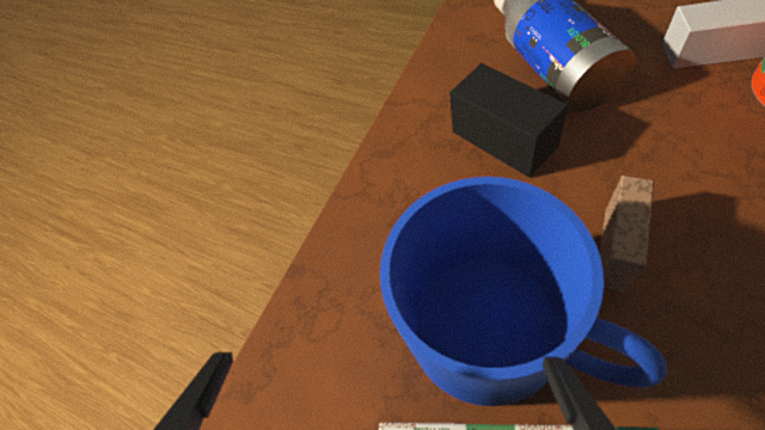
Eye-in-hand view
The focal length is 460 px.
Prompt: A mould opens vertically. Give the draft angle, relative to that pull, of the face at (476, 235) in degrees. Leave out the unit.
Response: 1

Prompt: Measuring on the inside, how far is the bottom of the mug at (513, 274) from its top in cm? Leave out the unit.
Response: 8.8

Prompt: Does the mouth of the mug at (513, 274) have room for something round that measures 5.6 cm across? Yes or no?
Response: yes

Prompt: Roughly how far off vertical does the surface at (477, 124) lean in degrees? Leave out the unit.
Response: 0

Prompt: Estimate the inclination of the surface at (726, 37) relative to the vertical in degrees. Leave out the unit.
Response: 0

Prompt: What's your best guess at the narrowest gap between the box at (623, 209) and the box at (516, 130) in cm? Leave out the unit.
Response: 5.4

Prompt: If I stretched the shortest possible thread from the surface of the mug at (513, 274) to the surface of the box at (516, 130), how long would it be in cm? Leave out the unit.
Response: 6.7

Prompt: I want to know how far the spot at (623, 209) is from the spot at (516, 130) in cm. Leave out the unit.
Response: 8.2

